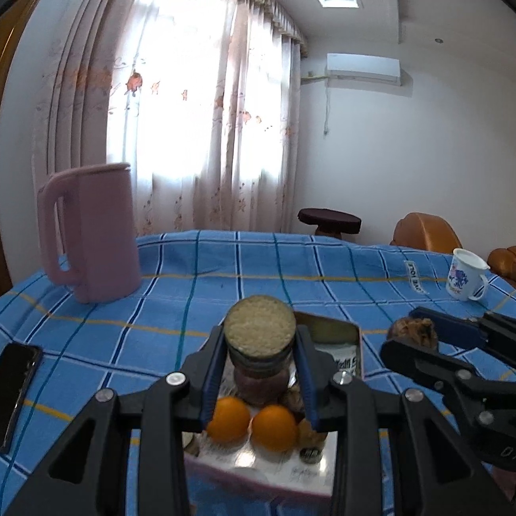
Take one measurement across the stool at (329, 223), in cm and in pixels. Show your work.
True size: about 58.5 cm
Edges: (297, 217), (360, 229)
Size in pixels = sqrt((360 - 297)^2 + (229 - 217)^2) = 64 px
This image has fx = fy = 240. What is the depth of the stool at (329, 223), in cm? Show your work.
Depth = focal length * true size / size in pixels = 240 * 58.5 / 64 = 219.4 cm
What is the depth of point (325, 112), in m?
2.154
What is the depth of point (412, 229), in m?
1.462
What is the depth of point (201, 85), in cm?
103.1
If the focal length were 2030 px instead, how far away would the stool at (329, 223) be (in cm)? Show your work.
Depth = focal length * true size / size in pixels = 2030 * 58.5 / 64 = 1855.5 cm
